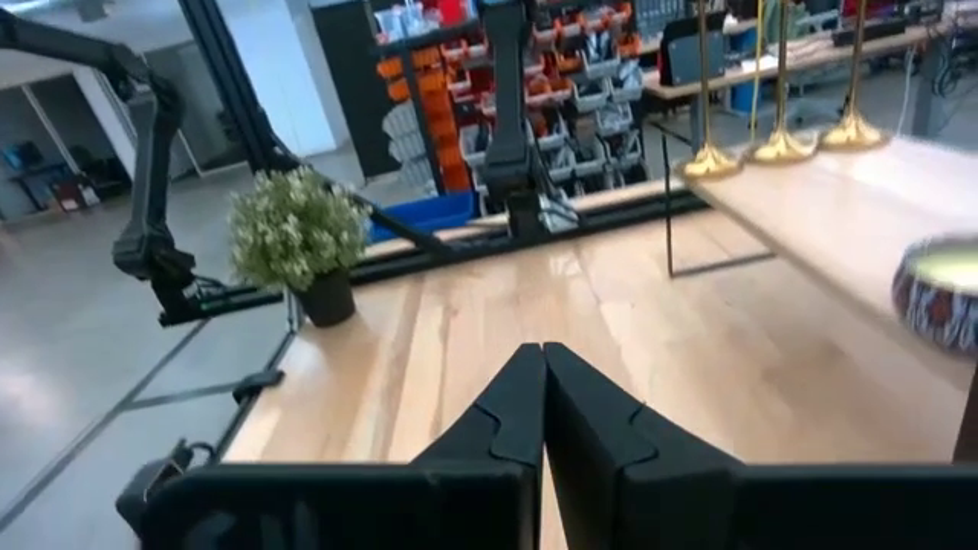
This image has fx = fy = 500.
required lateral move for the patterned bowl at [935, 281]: Right
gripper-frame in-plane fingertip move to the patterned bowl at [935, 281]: Right 18.4 cm; down 2.1 cm
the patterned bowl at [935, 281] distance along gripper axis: 10.6 cm
